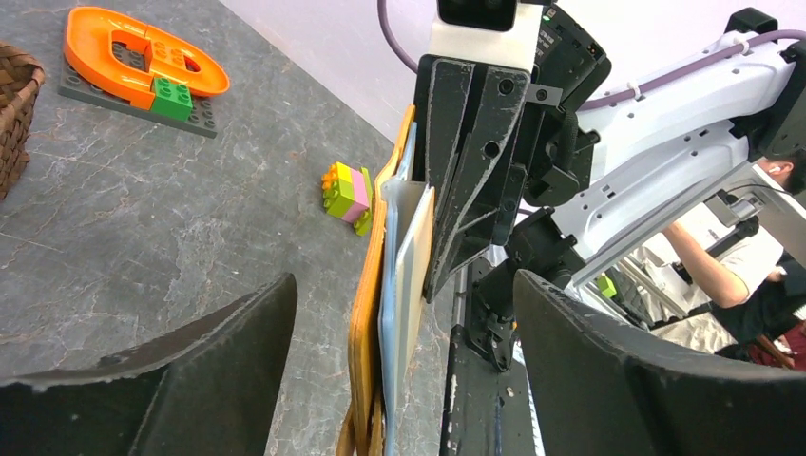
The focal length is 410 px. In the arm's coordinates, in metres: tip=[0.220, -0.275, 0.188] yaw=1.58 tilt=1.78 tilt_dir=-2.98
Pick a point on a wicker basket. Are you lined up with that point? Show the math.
Wicker basket: at (21, 68)
Where the gripper would land if lowered straight down: (404, 280)
Gap right in the picture: about -0.207 m
Gap up in the picture: about 0.143 m
Picture right, in the arm's axes = (cos(yaw), sin(yaw)) = (cos(1.58), sin(1.58)) = (-0.009, 1.000)
Picture up, in the arm's axes = (-sin(yaw), cos(yaw)) = (-1.000, -0.009)
Move = gap right * picture right + gap up * picture up = -0.207 * (-0.009, 1.000) + 0.143 * (-1.000, -0.009) = (-0.141, -0.208) m
New position = tip + move = (0.220, -0.275) + (-0.141, -0.208) = (0.079, -0.483) m
Length of the move = sqrt((-0.141)^2 + (-0.208)^2) = 0.251 m
Lined up (within 0.02 m)? 0.251 >= 0.02, so no
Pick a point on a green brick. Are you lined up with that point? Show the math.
Green brick: at (172, 104)
Where the gripper would land if lowered straight down: (404, 280)
Gap right in the picture: about -0.163 m
Gap up in the picture: about 0.269 m
Picture right, in the arm's axes = (cos(yaw), sin(yaw)) = (cos(1.58), sin(1.58)) = (-0.009, 1.000)
Picture up, in the arm's axes = (-sin(yaw), cos(yaw)) = (-1.000, -0.009)
Move = gap right * picture right + gap up * picture up = -0.163 * (-0.009, 1.000) + 0.269 * (-1.000, -0.009) = (-0.268, -0.165) m
New position = tip + move = (0.220, -0.275) + (-0.268, -0.165) = (-0.048, -0.440) m
Length of the move = sqrt((-0.268)^2 + (-0.165)^2) = 0.315 m
Lined up (within 0.02 m)? 0.315 >= 0.02, so no
